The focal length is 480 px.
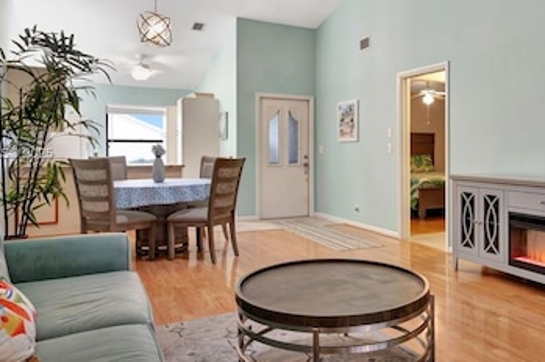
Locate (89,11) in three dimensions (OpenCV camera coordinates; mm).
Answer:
(-2483, -2375, 7095)

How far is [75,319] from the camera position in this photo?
78.4 inches

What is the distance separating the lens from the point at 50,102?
3.32 meters

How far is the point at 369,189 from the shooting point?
6.05 metres

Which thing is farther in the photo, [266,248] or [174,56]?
[174,56]

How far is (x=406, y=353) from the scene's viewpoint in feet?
7.98

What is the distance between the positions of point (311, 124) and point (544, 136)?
14.1 feet

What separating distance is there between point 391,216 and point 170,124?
5965 mm

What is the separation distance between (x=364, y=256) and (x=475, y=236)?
4.00 feet

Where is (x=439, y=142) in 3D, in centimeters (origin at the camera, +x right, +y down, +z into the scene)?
(306, -70, 837)

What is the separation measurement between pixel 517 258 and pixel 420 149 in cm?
504

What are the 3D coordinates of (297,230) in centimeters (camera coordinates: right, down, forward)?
(36, 63, 635)

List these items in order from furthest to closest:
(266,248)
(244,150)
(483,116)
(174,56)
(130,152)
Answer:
1. (130,152)
2. (174,56)
3. (244,150)
4. (266,248)
5. (483,116)

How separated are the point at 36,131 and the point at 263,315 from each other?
7.56 ft

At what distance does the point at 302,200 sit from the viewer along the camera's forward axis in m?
7.58

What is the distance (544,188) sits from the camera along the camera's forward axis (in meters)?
3.11

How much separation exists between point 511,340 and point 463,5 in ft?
10.5

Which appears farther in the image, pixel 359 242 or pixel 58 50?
pixel 359 242

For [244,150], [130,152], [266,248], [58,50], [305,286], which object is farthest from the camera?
[130,152]

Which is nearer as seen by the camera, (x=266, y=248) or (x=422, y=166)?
(x=266, y=248)

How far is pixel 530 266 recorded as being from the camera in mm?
3297

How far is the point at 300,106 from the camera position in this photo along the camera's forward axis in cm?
753

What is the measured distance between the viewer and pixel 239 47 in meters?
7.15
